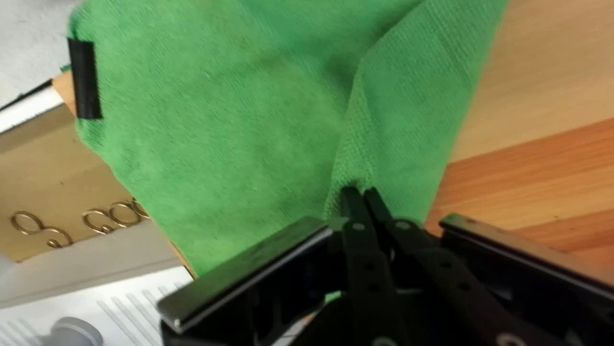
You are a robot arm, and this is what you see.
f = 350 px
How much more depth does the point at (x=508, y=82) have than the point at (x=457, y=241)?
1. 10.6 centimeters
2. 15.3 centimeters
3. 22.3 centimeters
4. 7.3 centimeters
4

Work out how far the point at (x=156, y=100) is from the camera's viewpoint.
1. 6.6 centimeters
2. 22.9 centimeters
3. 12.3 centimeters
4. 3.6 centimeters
2

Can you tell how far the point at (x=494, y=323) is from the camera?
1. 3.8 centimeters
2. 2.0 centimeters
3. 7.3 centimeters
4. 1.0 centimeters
3

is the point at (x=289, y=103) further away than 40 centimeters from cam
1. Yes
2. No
2

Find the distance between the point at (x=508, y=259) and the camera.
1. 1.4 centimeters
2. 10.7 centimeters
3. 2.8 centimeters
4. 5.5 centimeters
2

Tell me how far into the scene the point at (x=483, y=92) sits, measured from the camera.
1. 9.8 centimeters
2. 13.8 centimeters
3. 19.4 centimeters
3

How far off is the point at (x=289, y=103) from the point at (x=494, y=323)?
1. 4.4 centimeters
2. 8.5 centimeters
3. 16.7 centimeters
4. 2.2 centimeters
3

